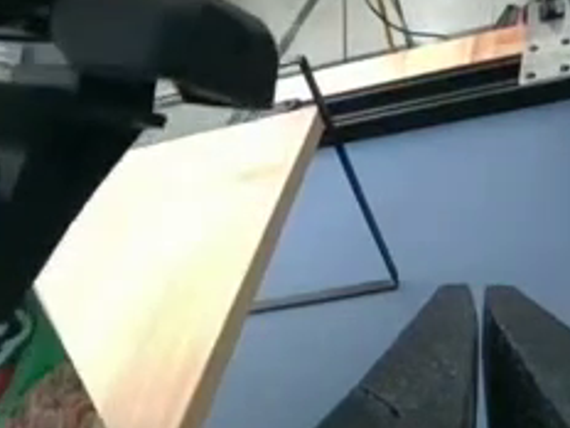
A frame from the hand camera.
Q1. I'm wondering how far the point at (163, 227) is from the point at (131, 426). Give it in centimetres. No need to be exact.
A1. approximately 14 centimetres

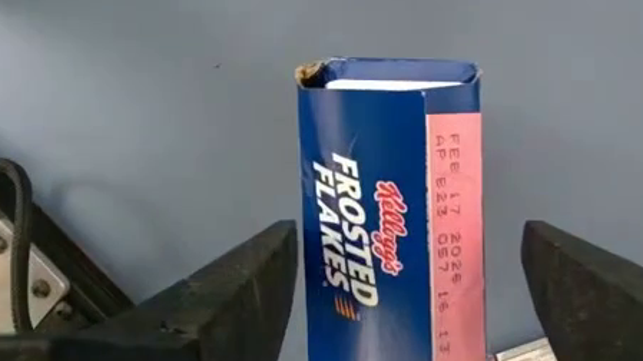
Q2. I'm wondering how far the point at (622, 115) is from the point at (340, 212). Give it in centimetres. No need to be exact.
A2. approximately 17 centimetres

